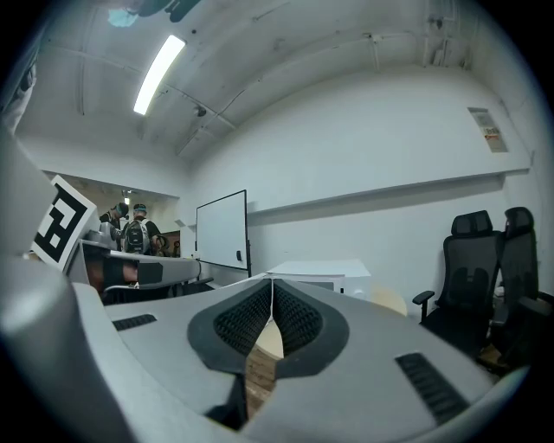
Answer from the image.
Of pixel column 295, row 120 and pixel column 214, row 211, which one is farther from the camera?

Pixel column 214, row 211

Depth of pixel column 207, row 213 minus depth of pixel column 370, row 191? Measure in meters.

Around 0.85 metres

Taking depth into account, what's the distance between pixel column 370, row 191 and pixel column 214, row 211? Measure in meters.

Around 1.80 metres

